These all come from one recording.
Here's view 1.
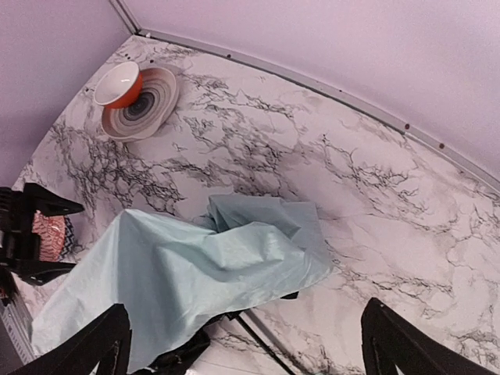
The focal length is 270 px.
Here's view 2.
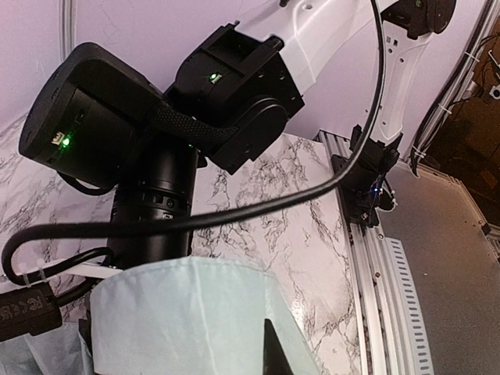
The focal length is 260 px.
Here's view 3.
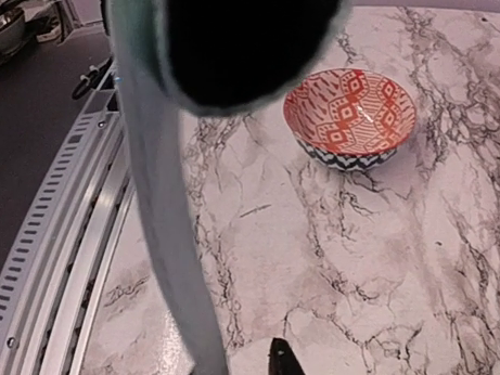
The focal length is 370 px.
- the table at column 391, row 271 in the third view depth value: 27.1 cm
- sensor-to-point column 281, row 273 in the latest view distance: 28.4 cm
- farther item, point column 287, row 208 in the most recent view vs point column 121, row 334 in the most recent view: point column 287, row 208 in the most recent view
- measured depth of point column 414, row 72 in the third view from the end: 30.4 cm
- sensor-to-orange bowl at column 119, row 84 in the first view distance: 51.9 cm
